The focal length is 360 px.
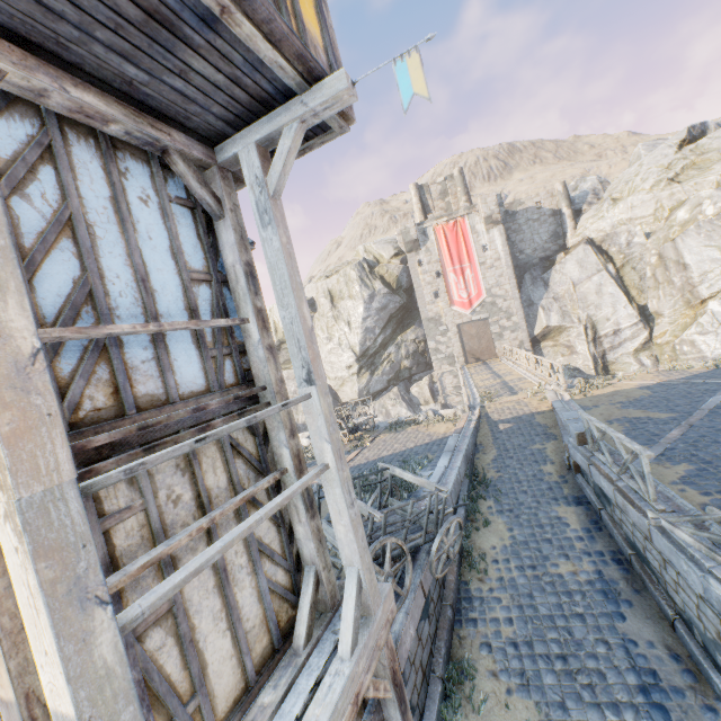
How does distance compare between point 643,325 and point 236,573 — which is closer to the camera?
point 236,573

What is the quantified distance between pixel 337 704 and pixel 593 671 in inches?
209

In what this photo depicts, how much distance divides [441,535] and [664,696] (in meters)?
3.84

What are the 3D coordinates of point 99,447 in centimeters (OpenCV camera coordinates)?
(-207, 69, 287)

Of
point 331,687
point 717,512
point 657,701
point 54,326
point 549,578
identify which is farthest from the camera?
point 549,578

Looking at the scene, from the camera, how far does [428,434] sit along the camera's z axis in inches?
588

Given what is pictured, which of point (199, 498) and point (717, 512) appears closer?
point (199, 498)

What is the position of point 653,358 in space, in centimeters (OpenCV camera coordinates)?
(2221, -13, 2728)

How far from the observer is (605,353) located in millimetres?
29453

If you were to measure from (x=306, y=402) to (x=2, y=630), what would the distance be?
9.21 feet

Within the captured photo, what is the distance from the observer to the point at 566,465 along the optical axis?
11.3m

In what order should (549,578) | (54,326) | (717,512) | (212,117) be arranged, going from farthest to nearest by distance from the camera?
(549,578) > (717,512) > (212,117) > (54,326)

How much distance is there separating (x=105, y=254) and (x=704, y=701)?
9.72 m

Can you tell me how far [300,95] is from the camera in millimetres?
3771

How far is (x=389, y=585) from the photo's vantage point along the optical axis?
15.6ft

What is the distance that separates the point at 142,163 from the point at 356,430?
15.7m

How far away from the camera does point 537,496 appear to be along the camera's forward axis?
10375 mm

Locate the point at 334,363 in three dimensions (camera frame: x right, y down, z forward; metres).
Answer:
(-2.82, 0.30, 38.38)

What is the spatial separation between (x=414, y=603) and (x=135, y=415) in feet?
17.1

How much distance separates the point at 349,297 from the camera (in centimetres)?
3784

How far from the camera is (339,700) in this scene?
338cm

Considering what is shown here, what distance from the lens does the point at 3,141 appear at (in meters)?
2.76

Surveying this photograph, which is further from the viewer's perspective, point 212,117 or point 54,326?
point 212,117
